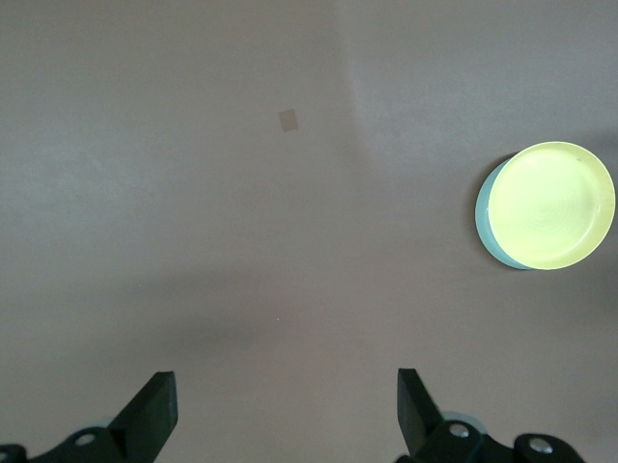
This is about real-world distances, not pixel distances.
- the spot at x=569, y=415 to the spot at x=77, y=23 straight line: 38.4 inches.
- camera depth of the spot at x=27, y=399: 23.9 inches.
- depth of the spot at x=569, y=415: 24.0 inches.
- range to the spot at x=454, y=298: 23.1 inches.
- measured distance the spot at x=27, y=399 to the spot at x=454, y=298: 28.0 inches.
